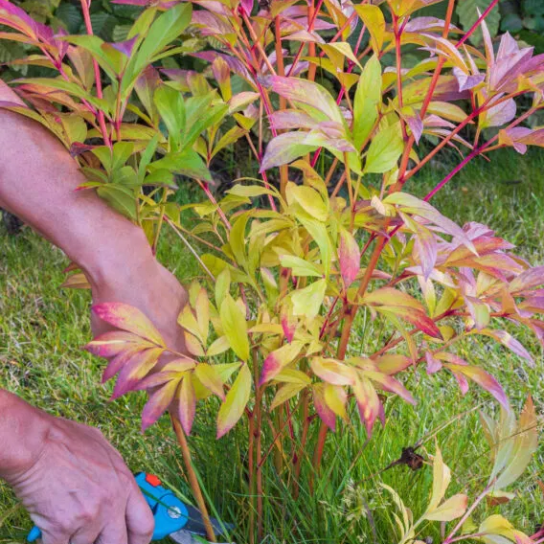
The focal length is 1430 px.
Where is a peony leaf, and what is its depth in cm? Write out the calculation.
Location: (367, 101)
Edges: (359, 148), (374, 55)
Apparent size = √((374 − 359)² + (148 − 55)²) = 94 px
True size ≈ 8.0 cm
Depth = focal length × true size ÷ apparent size = 1430 × 8.0 ÷ 94 = 121.7 cm
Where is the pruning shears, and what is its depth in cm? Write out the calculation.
Location: (171, 517)
Edges: (33, 528), (231, 528)
Apparent size = 231 − 33 = 198 px
True size ≈ 21.2 cm
Depth = focal length × true size ÷ apparent size = 1430 × 21.2 ÷ 198 = 153.1 cm
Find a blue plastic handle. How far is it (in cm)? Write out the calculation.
Location: (158, 506)
Edges: (31, 530), (183, 504)
Apparent size = √((183 − 31)² + (530 − 504)²) = 154 px
True size ≈ 16.5 cm
Depth = focal length × true size ÷ apparent size = 1430 × 16.5 ÷ 154 = 153.2 cm
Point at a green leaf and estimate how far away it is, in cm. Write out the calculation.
Location: (156, 42)
Edges: (122, 93), (189, 3)
Apparent size = √((189 − 122)² + (93 − 3)²) = 112 px
True size ≈ 9.9 cm
Depth = focal length × true size ÷ apparent size = 1430 × 9.9 ÷ 112 = 126.4 cm
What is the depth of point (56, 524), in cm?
141.0
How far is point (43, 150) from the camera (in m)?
1.345
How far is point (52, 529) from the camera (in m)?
1.416
